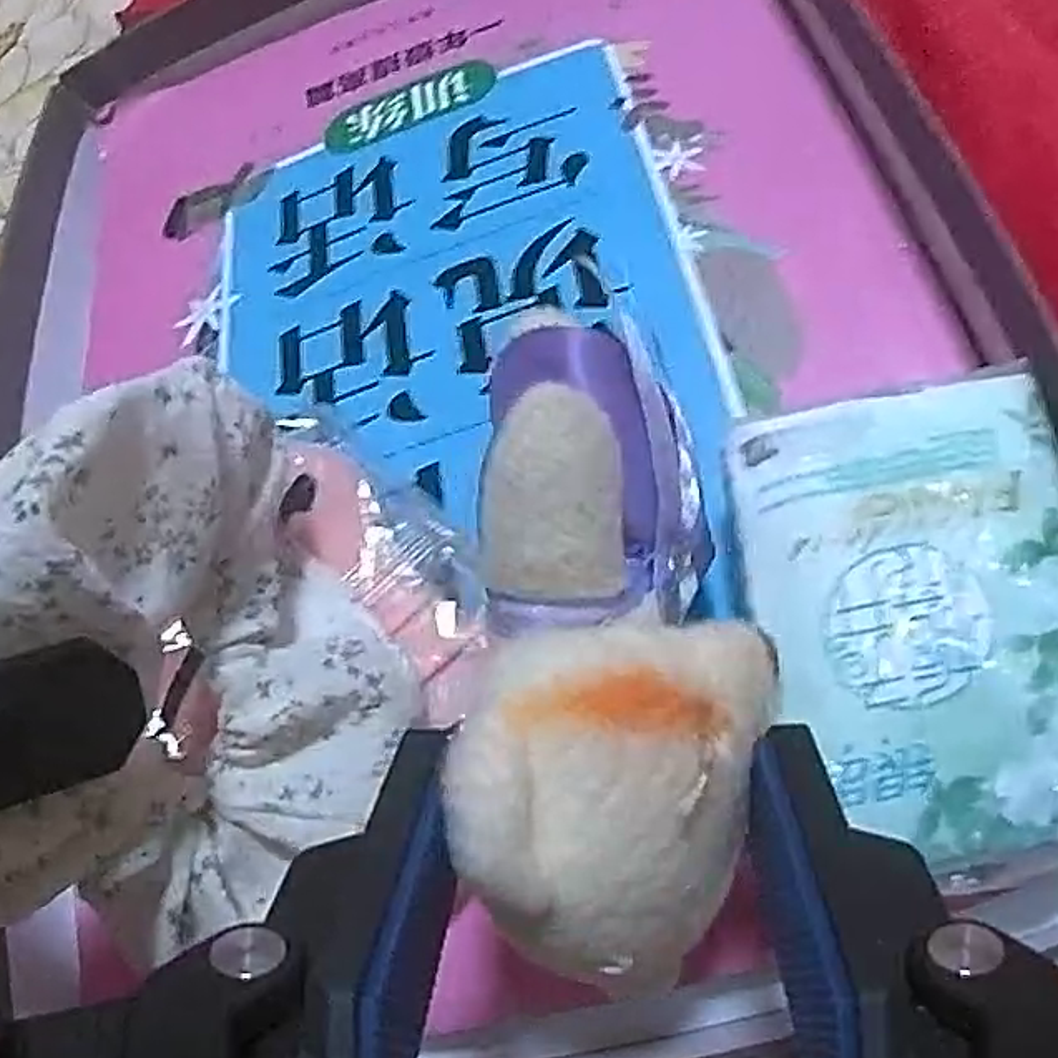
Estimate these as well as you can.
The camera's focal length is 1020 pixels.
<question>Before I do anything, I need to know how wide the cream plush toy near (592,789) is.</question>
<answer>1.3in</answer>
